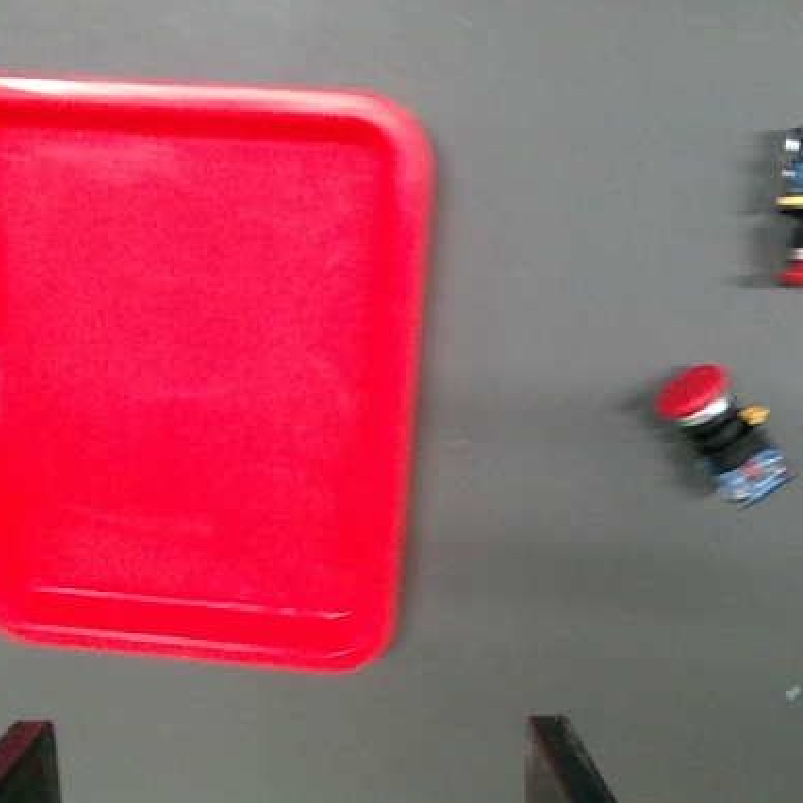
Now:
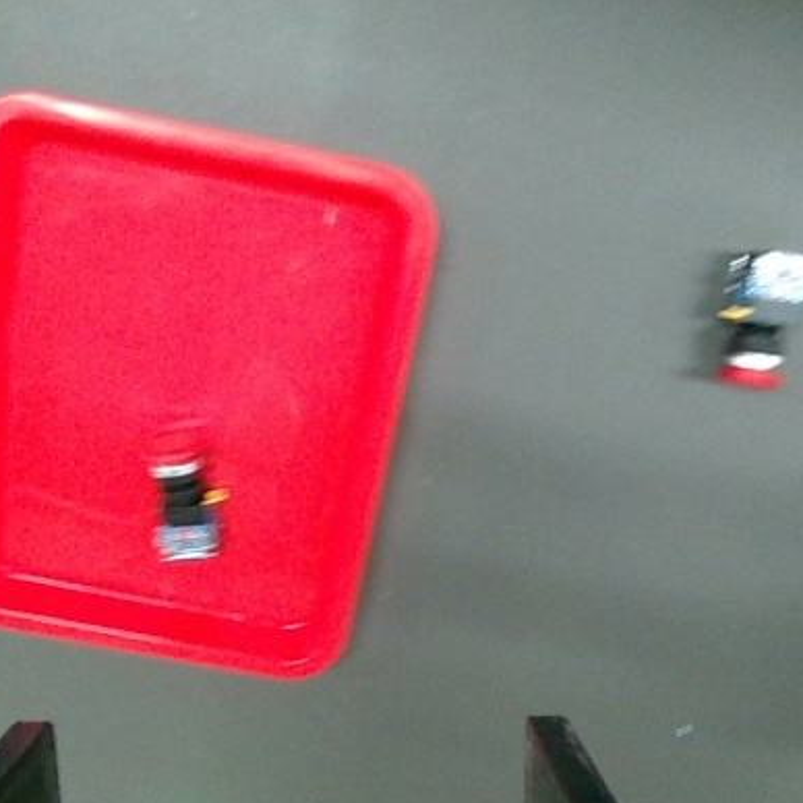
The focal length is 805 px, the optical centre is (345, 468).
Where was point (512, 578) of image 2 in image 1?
[570, 539]
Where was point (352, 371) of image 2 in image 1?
[362, 329]
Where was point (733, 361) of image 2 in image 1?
[799, 259]
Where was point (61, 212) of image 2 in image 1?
[31, 198]
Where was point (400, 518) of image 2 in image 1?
[436, 485]
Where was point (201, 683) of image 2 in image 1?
[249, 684]
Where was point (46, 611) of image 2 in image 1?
[77, 623]
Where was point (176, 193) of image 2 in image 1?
[147, 160]
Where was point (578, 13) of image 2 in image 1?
out of view
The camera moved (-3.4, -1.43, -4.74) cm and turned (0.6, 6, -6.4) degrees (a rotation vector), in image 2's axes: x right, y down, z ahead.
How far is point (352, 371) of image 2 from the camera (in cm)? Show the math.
Match in image 1: (362, 329)
Lens distortion: small
With the camera's turn undone = (362, 329) rotated by (-0.6, -6, 6.4) degrees = (293, 335)
Shift in x = 293 − 352 = -59 px
Pixels from centre = 293 − 345 = -52 px
Depth = (focal length × move right − pixels from centre × move ahead) / shift = (805 × (-3.4) − (-52) × (-4.74)) / (-59) = (-2737 − 246.48) / (-59) = -2983.48 / (-59) = 50.6 cm
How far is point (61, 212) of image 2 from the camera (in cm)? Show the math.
Match in image 1: (31, 198)
Lens distortion: small
With the camera's turn undone = (31, 198) rotated by (-0.6, -6, 6.4) degrees = (-35, 156)
Shift in x = -35 − 61 = -96 px
Pixels from centre = -35 − 345 = -380 px
Depth = (focal length × move right − pixels from centre × move ahead) / shift = (805 × (-3.4) − (-380) × (-4.74)) / (-96) = (-2737 − 1801.2) / (-96) = -4538.2 / (-96) = 47.3 cm
